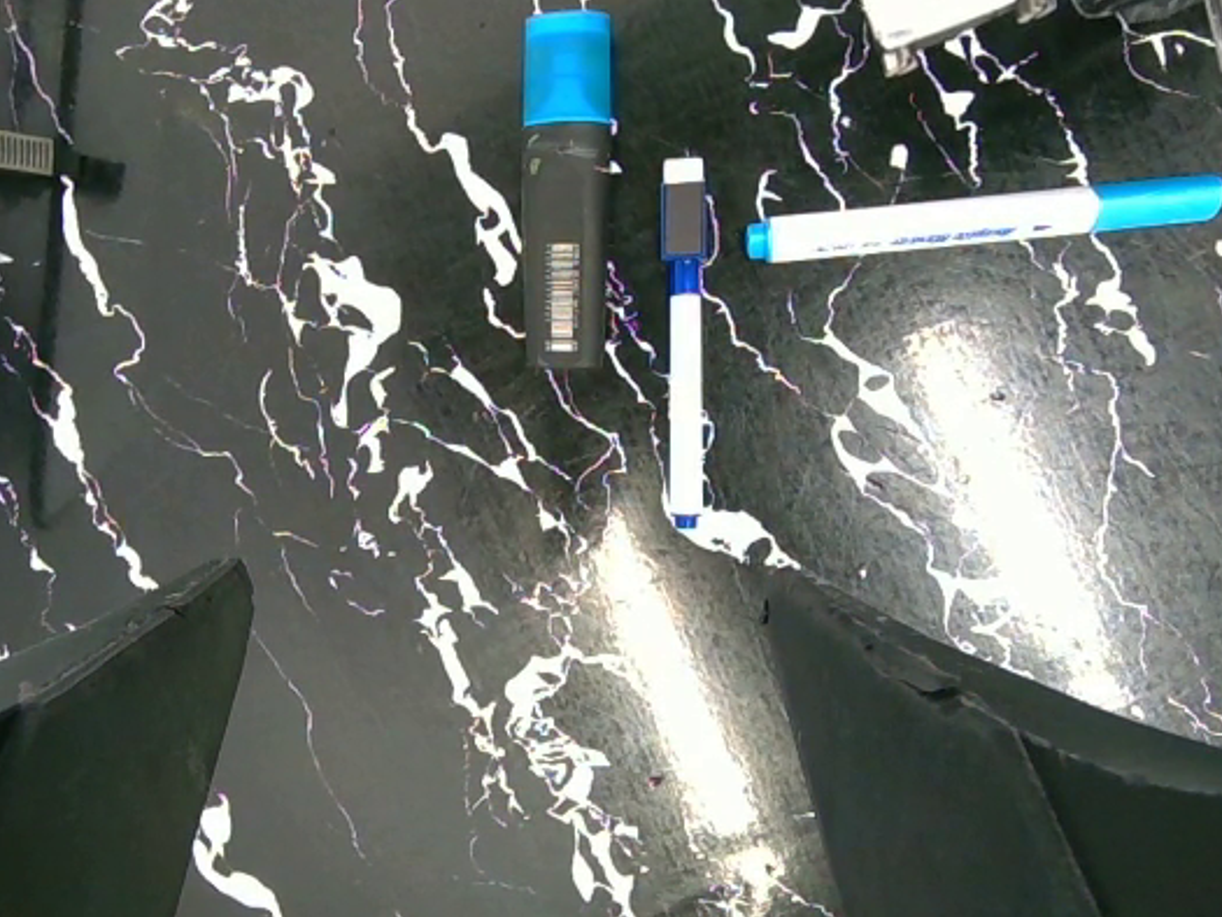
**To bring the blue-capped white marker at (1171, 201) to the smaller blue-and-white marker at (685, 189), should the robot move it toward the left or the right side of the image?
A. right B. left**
B.

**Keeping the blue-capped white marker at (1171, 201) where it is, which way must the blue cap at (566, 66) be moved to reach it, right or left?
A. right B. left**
A.

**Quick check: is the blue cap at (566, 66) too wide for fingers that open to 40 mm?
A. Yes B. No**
B.

